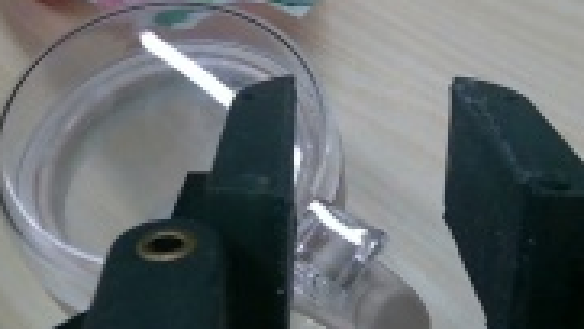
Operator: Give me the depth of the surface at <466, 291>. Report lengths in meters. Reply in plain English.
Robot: In camera coordinates, the surface at <466, 291> has a depth of 0.242 meters.
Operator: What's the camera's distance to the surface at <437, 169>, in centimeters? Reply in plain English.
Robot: From where the picture was taken, the surface at <437, 169> is about 26.9 centimeters away.
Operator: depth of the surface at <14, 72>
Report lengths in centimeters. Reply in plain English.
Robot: The surface at <14, 72> appears at a camera distance of 32.0 centimeters.
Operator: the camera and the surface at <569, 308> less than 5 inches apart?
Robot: Yes
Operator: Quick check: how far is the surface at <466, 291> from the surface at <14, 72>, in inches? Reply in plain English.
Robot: The segment joining the surface at <466, 291> and the surface at <14, 72> has a length of 8.6 inches.
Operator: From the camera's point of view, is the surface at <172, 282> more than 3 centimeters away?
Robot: Yes
